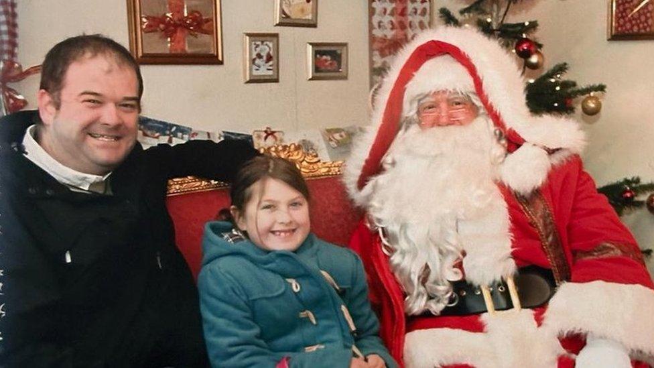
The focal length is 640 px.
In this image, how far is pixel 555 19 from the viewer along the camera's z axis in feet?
11.4

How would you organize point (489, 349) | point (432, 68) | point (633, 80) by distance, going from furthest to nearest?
point (633, 80), point (432, 68), point (489, 349)

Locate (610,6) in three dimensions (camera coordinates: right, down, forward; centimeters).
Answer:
(137, -86, 308)

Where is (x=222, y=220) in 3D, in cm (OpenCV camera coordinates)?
(-31, 11, 187)

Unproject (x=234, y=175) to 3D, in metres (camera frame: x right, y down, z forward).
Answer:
(-0.28, -0.03, 1.93)

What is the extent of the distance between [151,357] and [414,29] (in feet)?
7.42

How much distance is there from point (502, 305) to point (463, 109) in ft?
2.19

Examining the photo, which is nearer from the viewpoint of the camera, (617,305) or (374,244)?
(617,305)

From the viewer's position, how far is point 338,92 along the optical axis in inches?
123

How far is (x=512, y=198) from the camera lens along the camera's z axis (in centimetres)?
203

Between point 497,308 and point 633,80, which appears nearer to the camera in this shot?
point 497,308

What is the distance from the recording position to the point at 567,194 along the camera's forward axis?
79.5 inches

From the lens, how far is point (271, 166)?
172 centimetres

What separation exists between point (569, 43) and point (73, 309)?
288 centimetres

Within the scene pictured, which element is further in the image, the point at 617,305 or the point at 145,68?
the point at 145,68

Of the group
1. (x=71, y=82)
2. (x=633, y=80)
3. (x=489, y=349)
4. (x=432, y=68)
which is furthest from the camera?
(x=633, y=80)

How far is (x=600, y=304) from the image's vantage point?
5.76 feet

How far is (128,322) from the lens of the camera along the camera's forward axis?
1.57 metres

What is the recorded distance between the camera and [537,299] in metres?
1.94

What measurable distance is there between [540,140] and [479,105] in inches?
9.4

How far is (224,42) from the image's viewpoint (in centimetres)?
275

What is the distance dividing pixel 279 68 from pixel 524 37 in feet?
3.86

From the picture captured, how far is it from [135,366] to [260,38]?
1.66 m
